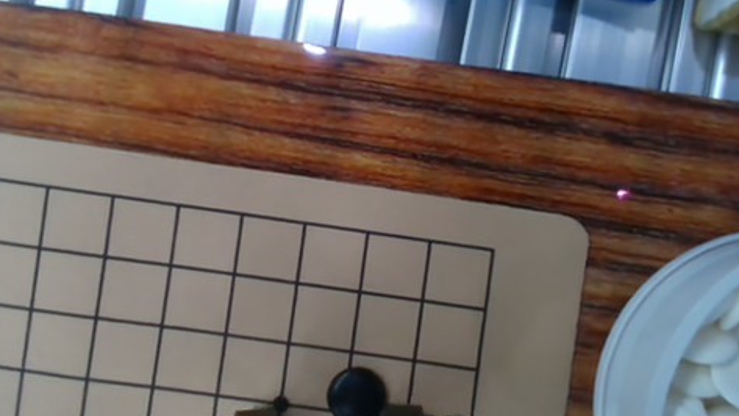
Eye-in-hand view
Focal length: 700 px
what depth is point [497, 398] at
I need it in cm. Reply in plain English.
Measured from the camera, point [497, 398] is 26.2 cm away.
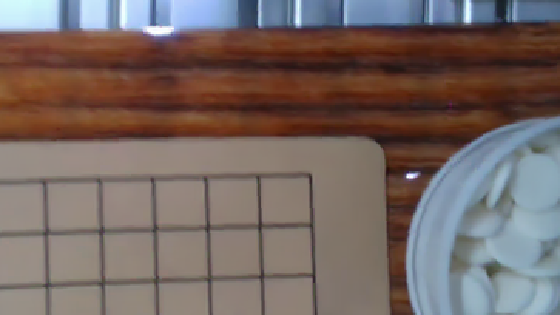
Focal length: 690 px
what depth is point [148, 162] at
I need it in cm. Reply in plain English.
Measured from the camera, point [148, 162] is 30.6 cm away.
